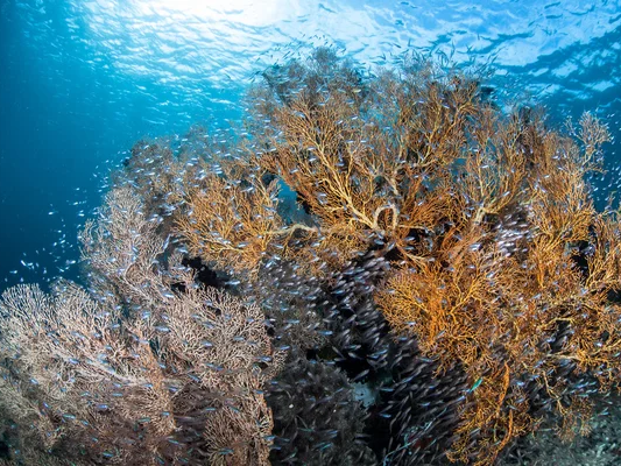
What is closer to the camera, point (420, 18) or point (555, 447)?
point (555, 447)

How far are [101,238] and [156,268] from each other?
1.22 meters

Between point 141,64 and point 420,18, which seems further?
point 141,64

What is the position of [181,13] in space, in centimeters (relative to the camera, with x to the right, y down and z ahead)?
(-769, -1308, 2183)

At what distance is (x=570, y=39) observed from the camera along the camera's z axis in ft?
59.4

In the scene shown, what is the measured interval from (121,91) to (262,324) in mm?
35074

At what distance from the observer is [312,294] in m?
6.42

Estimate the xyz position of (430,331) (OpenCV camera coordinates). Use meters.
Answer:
(1.93, 1.58, 5.75)

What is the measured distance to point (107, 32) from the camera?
2547cm

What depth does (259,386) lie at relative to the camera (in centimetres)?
483

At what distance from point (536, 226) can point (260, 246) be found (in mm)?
4960

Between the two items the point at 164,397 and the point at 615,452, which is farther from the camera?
the point at 615,452

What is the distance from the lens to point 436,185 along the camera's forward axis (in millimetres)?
6994

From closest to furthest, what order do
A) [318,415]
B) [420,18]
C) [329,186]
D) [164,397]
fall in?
1. [164,397]
2. [318,415]
3. [329,186]
4. [420,18]

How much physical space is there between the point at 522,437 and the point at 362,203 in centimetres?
512

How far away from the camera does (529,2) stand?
54.0ft

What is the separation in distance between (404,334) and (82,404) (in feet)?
16.4

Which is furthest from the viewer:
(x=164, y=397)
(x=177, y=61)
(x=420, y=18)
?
(x=177, y=61)

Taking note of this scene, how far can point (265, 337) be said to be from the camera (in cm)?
520

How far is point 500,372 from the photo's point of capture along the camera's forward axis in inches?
234

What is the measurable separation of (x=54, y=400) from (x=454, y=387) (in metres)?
6.23

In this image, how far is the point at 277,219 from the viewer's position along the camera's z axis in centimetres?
721

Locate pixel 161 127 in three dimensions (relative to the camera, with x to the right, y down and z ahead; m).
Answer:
(-14.29, -10.12, 35.23)
